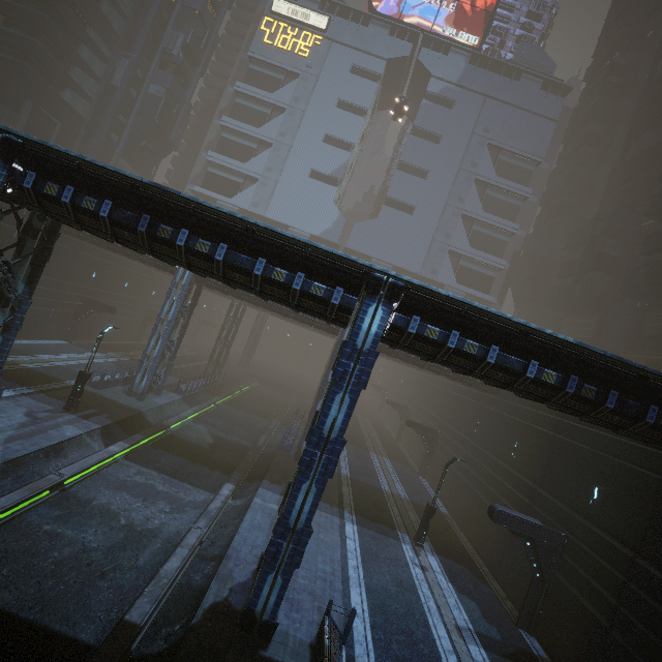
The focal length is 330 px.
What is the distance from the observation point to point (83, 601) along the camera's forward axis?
34.7 feet

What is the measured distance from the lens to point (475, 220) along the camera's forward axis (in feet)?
170

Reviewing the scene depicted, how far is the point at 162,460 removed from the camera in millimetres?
20516

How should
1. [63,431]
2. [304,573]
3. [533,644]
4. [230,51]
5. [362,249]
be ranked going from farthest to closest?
[230,51]
[362,249]
[63,431]
[533,644]
[304,573]

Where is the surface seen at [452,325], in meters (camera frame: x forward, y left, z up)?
(10.68, -3.92, 0.18)

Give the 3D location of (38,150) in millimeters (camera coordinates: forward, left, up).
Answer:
(10719, 9463, 5845)

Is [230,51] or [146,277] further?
[230,51]

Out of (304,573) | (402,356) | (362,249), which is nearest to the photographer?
(304,573)

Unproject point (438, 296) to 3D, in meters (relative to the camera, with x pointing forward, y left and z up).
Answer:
(10.90, -3.52, 1.14)

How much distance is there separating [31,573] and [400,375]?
53.2 meters

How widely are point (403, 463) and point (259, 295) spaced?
1204 inches

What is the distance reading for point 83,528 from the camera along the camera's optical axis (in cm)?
1336

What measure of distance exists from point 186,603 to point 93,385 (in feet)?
63.0

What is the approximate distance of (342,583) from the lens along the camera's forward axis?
1413cm

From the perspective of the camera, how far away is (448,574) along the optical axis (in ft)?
58.5

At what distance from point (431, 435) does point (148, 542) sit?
2651 cm

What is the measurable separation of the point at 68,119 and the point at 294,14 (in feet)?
123

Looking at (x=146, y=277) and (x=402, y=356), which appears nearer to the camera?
(x=402, y=356)

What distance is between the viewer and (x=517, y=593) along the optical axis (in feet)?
57.2

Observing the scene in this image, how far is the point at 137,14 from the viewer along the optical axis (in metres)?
44.6

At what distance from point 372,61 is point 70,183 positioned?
5816cm

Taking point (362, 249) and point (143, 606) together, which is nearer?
point (143, 606)

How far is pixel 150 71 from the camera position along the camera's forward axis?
4703 cm
